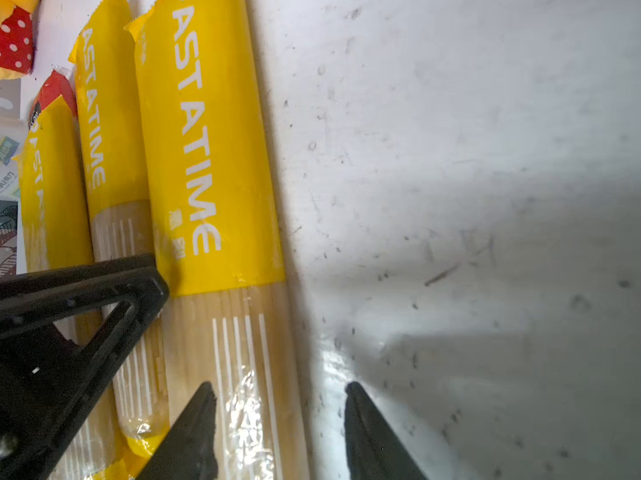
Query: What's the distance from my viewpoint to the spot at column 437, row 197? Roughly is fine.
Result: It's roughly 10cm from the lens.
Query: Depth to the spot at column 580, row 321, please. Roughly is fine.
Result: Looks like 8cm.
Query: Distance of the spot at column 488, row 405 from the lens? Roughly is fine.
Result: Approximately 9cm.
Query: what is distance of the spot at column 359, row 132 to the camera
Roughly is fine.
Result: Its depth is about 11cm.
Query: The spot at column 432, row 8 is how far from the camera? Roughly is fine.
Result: 10cm.
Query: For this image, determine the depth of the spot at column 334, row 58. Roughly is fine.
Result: Somewhere near 12cm.
